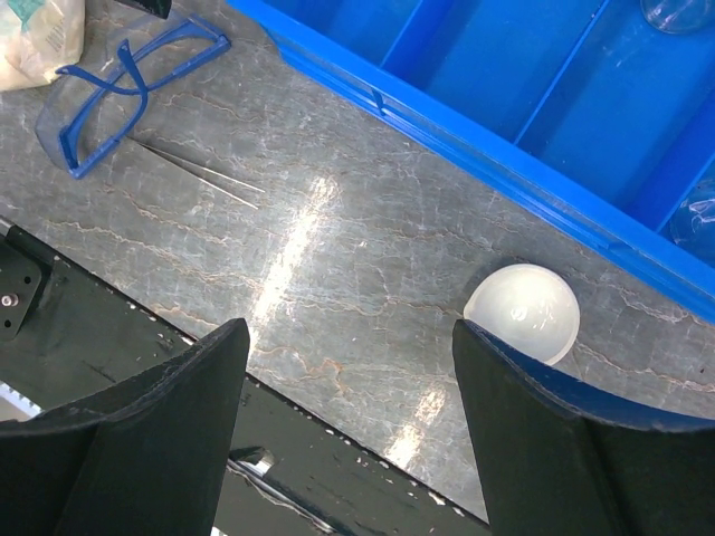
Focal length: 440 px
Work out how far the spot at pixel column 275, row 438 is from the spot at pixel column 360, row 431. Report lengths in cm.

6.3 cm.

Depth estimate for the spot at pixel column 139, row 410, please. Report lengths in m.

0.077 m.

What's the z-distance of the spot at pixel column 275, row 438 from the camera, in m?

0.317 m.

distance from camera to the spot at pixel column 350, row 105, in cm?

29.8 cm.

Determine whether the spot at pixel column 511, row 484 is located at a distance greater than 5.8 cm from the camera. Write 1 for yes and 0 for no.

1

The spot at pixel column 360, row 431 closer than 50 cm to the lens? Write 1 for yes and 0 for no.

1

